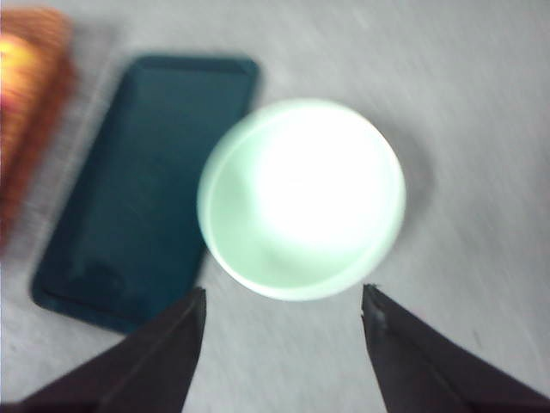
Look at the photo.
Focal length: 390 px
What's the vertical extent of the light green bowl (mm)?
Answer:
47 millimeters
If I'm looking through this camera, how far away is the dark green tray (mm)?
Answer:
342 millimeters
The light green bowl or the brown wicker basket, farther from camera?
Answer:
The brown wicker basket
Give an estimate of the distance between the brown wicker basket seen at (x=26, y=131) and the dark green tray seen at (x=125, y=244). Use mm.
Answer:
162 millimeters
